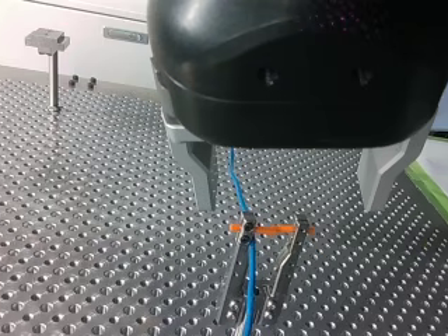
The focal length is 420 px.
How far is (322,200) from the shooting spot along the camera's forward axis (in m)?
0.548

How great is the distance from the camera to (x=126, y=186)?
49.8 centimetres

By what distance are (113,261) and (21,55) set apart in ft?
2.397

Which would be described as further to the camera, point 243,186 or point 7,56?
point 7,56

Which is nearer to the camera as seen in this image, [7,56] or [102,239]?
[102,239]

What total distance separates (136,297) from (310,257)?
186 millimetres

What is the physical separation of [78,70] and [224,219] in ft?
2.102

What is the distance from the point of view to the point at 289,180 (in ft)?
1.920

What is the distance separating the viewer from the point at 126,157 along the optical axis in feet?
1.838

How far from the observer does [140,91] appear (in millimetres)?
786

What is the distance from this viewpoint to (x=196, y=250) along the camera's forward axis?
16.40 inches

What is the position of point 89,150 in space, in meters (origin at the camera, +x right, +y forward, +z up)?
(-0.170, 0.558, 0.022)

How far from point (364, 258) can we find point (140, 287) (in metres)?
0.242

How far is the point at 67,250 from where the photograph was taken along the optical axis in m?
0.388

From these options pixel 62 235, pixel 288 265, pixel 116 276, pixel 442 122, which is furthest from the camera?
pixel 442 122

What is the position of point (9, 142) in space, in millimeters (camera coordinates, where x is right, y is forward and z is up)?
(-259, 542, 31)

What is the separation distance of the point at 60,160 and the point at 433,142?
2.354ft

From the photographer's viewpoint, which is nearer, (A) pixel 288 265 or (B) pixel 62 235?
(A) pixel 288 265

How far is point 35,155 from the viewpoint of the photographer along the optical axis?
523 millimetres

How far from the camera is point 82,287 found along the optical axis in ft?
1.165

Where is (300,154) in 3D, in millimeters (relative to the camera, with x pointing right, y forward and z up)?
(121, 667, 21)

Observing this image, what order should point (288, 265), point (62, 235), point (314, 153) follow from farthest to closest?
point (314, 153)
point (62, 235)
point (288, 265)
